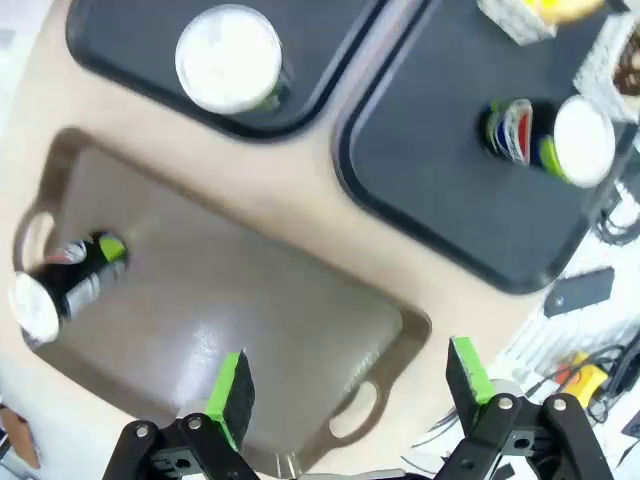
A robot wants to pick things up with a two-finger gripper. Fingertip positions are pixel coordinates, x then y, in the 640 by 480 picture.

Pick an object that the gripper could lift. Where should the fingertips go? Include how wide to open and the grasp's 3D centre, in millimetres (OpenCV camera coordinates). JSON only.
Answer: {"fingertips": [[553, 192], [560, 83]], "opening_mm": 73, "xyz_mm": [155, -69, 192]}

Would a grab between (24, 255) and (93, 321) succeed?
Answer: Yes

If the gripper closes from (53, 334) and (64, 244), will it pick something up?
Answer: Yes

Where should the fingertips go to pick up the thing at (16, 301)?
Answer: [[29, 251], [81, 328]]

